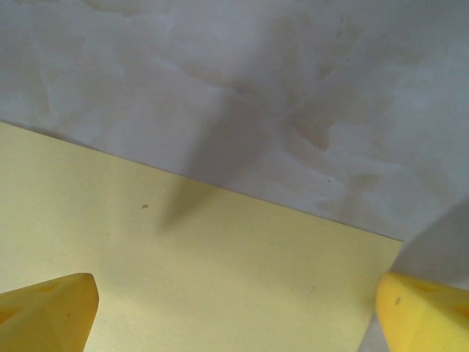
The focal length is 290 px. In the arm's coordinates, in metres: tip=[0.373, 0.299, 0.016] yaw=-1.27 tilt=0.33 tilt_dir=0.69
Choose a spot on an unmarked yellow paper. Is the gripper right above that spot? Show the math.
Unmarked yellow paper: pixel (201, 267)
Spot straight below the gripper: (238, 280)
Offset right in the image ≈ -0.012 m
Offset up in the image ≈ 0.004 m
Image right, in the arm's axes = (cos(yaw), sin(yaw)) = (cos(-1.27), sin(-1.27)) = (0.296, -0.955)
Image up, in the arm's axes = (-sin(yaw), cos(yaw)) = (0.955, 0.296)
Move = offset right * image right + offset up * image up = -0.012 * (0.296, -0.955) + 0.004 * (0.955, 0.296) = (0.000, 0.013) m
Goal = tip + move = (0.373, 0.299) + (0.000, 0.013) = (0.373, 0.312) m
Distance to move = sqrt(0.000^2 + 0.013^2) = 0.013 m
Lined up (within 0.02 m)? 0.013 < 0.02, so yes
